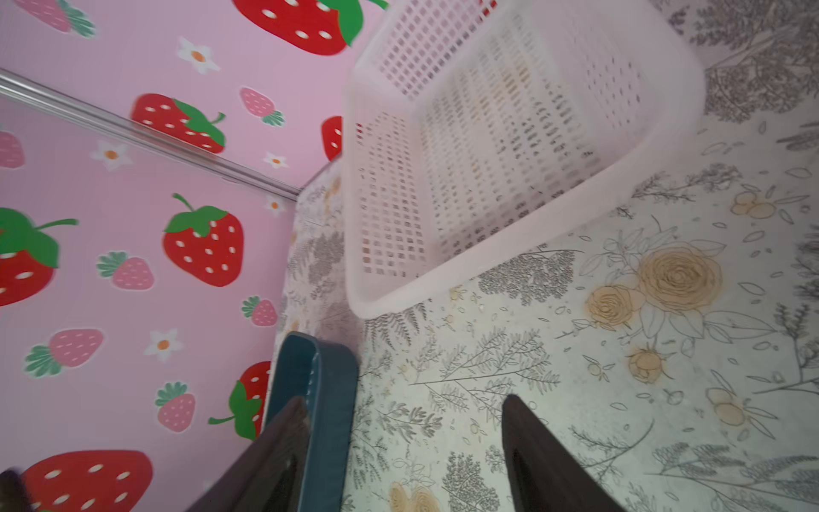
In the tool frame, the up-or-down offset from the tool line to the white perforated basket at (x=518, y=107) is 7.7 cm up.
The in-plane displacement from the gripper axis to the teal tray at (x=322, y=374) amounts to 10.0 cm left and 20.5 cm down.
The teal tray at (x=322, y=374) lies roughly 30.1 cm from the fingertips.
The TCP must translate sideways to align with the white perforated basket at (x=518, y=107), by 12.4 cm right.
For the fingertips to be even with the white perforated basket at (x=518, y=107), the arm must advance 27.0 cm.
